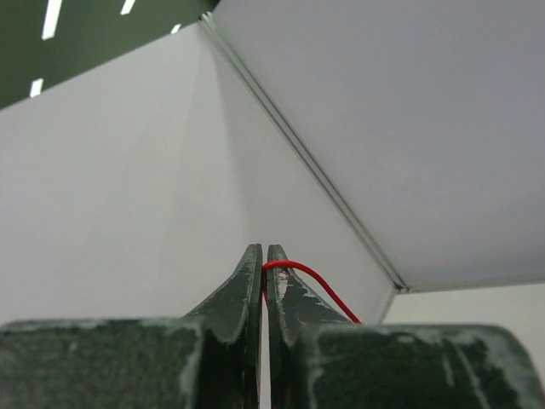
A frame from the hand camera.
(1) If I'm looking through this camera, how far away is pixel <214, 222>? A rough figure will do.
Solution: I'd estimate 83 cm.
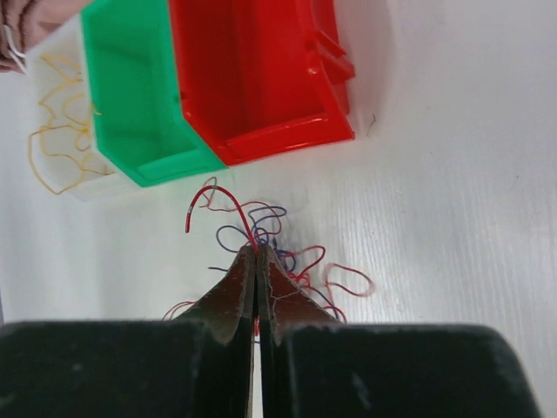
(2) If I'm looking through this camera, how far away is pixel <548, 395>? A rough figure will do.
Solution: I'd estimate 25 cm.
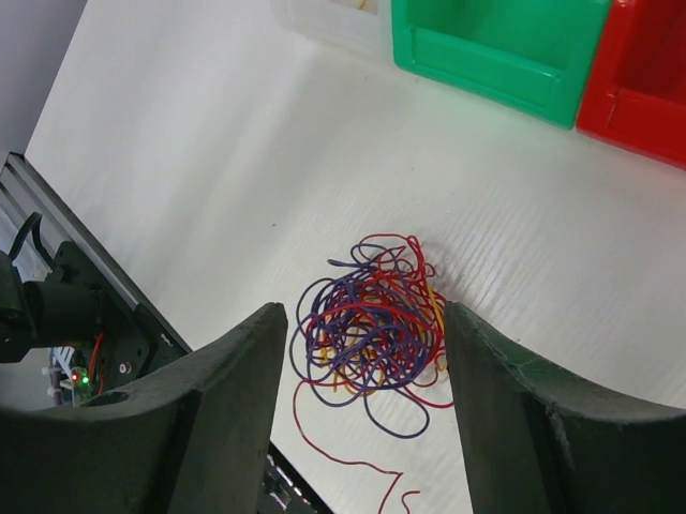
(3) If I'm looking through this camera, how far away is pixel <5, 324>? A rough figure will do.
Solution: I'd estimate 38 cm.
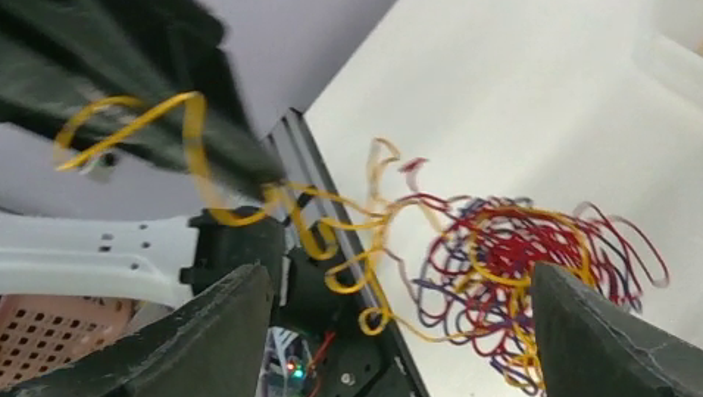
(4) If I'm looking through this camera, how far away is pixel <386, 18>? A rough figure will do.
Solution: I'd estimate 73 cm.
